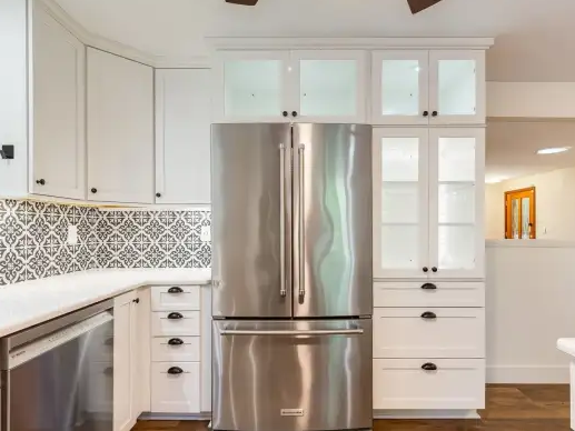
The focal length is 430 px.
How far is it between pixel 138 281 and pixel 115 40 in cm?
147

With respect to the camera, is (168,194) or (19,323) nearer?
(19,323)

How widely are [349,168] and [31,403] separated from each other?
5.96 feet

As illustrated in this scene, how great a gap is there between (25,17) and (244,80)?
1136mm

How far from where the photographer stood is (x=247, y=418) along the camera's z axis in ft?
7.85

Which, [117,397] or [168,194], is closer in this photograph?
[117,397]

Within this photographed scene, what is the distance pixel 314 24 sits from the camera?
94.2 inches

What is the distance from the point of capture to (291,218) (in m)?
2.41

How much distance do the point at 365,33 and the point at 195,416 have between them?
255cm

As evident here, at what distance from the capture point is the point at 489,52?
2718 mm

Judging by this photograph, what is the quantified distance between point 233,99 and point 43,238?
1.41 m

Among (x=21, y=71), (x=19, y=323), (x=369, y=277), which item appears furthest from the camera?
(x=369, y=277)

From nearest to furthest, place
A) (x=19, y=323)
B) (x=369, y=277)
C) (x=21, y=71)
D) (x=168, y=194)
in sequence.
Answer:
(x=19, y=323) → (x=21, y=71) → (x=369, y=277) → (x=168, y=194)

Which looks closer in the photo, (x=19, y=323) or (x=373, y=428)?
(x=19, y=323)

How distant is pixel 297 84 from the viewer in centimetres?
256

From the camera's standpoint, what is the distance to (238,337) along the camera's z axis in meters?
2.39

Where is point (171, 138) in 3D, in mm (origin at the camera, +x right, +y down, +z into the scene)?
(-777, -519, 2898)

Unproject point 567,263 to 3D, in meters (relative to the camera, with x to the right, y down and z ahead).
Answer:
(2.24, 0.39, 3.35)

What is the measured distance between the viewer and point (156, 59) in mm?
2869

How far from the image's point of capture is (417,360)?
2545 mm

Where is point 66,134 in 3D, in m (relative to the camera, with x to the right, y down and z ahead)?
(-1.20, -0.44, 2.35)

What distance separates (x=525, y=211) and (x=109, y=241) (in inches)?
340

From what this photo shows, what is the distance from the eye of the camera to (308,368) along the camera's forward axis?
2384 mm
